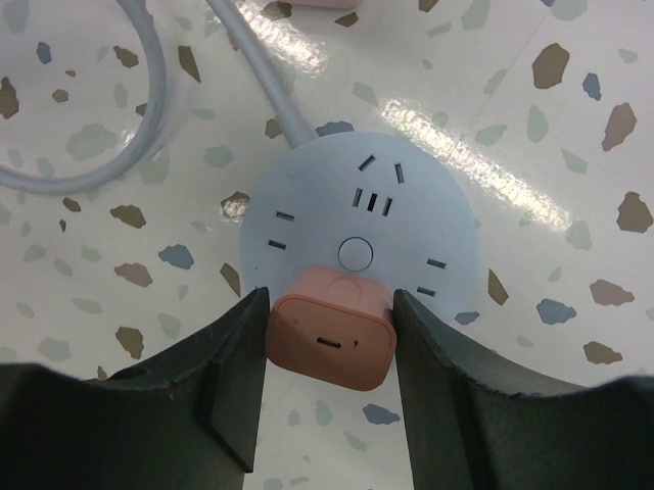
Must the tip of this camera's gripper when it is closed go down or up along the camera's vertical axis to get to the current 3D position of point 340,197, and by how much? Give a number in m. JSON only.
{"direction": "up", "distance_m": 0.041}

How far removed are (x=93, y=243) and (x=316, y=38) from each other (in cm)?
15.3

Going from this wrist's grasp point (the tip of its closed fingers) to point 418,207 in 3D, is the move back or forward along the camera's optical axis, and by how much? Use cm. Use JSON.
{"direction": "forward", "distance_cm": 2.3}

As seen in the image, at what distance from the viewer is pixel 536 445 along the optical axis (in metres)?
0.048

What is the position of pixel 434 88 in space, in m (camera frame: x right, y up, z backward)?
(0.045, 0.073, -0.180)

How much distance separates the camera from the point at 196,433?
0.070 meters

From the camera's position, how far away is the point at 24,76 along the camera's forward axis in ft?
0.642

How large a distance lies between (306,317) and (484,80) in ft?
0.434

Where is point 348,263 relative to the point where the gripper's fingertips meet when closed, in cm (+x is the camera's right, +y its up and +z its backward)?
(0.8, 1.2, -3.0)

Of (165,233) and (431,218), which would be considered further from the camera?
(165,233)

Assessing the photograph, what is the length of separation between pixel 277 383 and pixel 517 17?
20.8 cm

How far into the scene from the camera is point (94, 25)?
0.188 meters

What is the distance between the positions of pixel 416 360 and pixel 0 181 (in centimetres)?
22.7

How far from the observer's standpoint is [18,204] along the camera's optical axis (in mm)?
209

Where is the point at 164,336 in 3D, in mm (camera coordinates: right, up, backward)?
(-92, -46, -216)

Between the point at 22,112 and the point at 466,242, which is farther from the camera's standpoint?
the point at 22,112

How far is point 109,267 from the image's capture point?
0.693 feet

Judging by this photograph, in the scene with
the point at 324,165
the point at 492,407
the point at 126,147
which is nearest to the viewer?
the point at 492,407

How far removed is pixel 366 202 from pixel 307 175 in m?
0.028

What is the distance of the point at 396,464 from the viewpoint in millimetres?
218

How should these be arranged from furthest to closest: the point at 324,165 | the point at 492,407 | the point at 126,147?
the point at 126,147 → the point at 324,165 → the point at 492,407

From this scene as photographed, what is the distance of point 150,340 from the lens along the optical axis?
217 millimetres

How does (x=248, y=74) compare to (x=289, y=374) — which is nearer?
(x=248, y=74)

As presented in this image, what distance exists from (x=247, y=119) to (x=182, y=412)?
15.5 centimetres

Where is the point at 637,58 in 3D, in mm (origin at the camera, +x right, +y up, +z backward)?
(129, 83, -170)

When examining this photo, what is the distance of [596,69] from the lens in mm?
172

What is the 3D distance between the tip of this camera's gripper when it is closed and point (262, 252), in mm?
51
